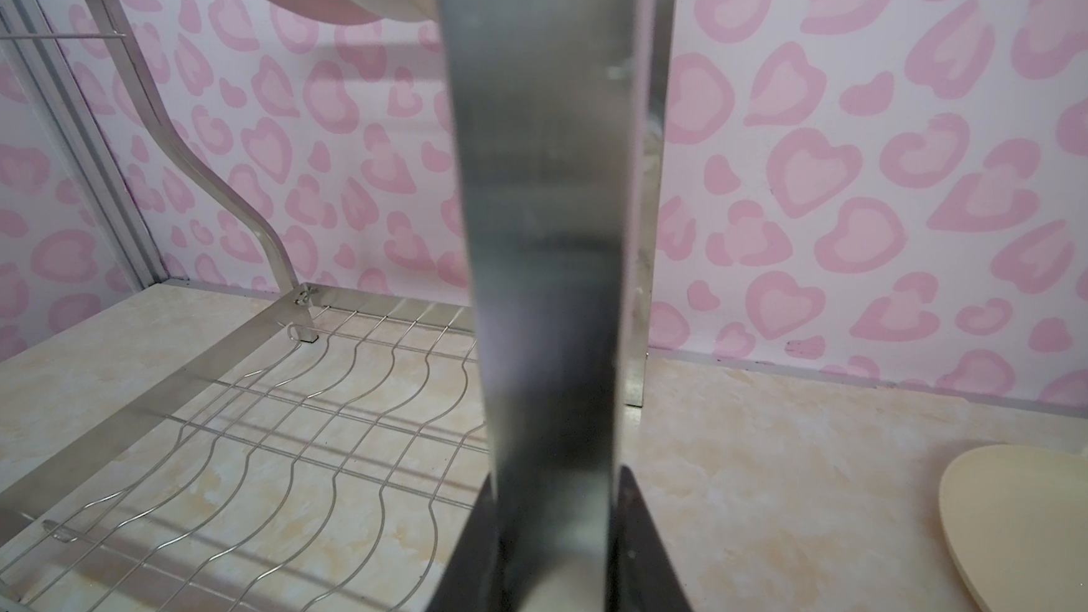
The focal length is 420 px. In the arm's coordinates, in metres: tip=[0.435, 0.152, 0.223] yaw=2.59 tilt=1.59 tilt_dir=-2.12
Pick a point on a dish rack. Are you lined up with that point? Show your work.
Dish rack: pixel (323, 416)
Going straight down, the gripper lands: below the image
Gap right in the image ≈ -0.225 m
Gap up in the image ≈ 0.234 m
Image right, in the arm's axes = (cos(yaw), sin(yaw)) = (cos(2.59), sin(2.59)) = (-0.852, 0.524)
Image up, in the arm's axes = (-sin(yaw), cos(yaw)) = (-0.524, -0.852)
Move = gap right · image right + gap up · image up = -0.225 · (-0.852, 0.524) + 0.234 · (-0.524, -0.852) = (0.069, -0.317) m
Goal = tip + move = (0.435, 0.152) + (0.069, -0.317) = (0.504, -0.165) m
Length of the move = √(0.069² + (-0.317)²) = 0.324 m
Lined up (within 0.02 m)? 0.324 ≥ 0.02, so no
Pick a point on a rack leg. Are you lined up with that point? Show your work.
Rack leg: pixel (107, 12)
Going straight down, the gripper lands: below the image
Gap right in the image ≈ -0.299 m
Gap up in the image ≈ 0.270 m
Image right, in the arm's axes = (cos(yaw), sin(yaw)) = (cos(2.59), sin(2.59)) = (-0.852, 0.524)
Image up, in the arm's axes = (-sin(yaw), cos(yaw)) = (-0.524, -0.852)
Move = gap right · image right + gap up · image up = -0.299 · (-0.852, 0.524) + 0.270 · (-0.524, -0.852) = (0.113, -0.387) m
Goal = tip + move = (0.435, 0.152) + (0.113, -0.387) = (0.548, -0.235) m
Length of the move = √(0.113² + (-0.387)²) = 0.403 m
Lined up (within 0.02 m)? 0.403 ≥ 0.02, so no
